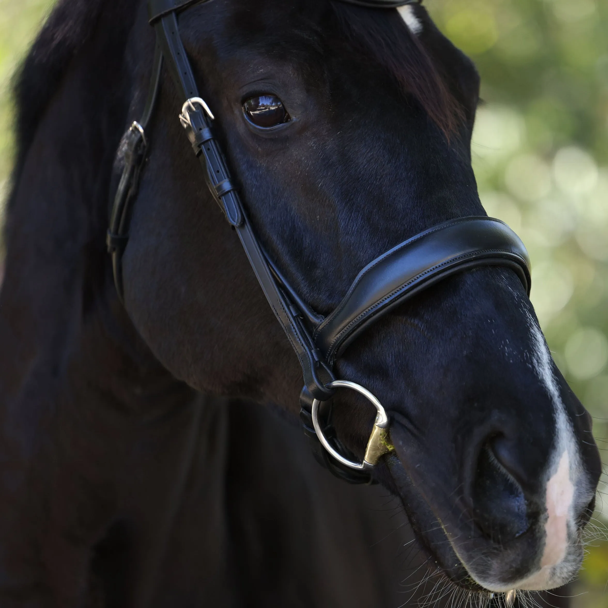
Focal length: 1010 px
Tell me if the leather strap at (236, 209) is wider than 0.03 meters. No
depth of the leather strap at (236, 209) 31.9 inches, roughly.
